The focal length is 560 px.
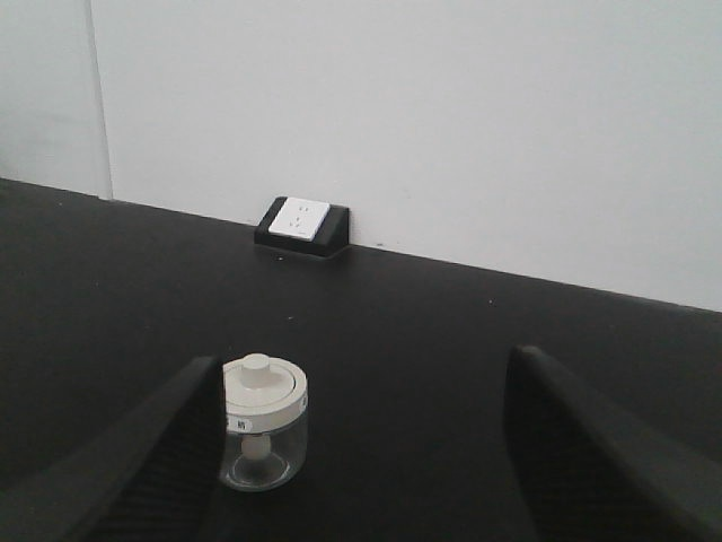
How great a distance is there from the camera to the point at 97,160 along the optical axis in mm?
1220

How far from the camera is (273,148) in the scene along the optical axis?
1030 mm

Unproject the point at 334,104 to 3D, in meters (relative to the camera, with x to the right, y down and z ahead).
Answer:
(-0.045, -0.253, 0.952)

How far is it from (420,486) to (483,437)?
9.3 centimetres

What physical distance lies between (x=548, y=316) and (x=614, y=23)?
40.3cm

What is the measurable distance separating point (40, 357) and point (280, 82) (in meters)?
0.587

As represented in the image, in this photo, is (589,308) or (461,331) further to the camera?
(589,308)

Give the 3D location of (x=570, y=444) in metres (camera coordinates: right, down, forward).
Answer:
(0.034, 0.031, 0.091)

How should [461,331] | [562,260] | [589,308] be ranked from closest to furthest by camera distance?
[461,331] < [589,308] < [562,260]

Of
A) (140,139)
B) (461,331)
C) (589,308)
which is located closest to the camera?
(461,331)

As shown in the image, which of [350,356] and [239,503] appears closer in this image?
[239,503]

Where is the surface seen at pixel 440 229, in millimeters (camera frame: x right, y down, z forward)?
(134, -39, 941)

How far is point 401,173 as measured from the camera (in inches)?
37.00

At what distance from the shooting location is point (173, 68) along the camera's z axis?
1.065m

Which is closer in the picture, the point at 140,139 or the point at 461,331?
the point at 461,331

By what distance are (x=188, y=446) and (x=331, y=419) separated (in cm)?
46.2

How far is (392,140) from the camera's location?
0.929 m

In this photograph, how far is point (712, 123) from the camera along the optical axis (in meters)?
0.742

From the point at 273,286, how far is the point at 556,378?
0.741 meters

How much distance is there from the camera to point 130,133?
1161 mm

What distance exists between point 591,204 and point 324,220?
0.430m

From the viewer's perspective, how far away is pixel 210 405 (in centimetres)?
10.8

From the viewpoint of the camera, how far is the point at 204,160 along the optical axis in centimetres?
110.4
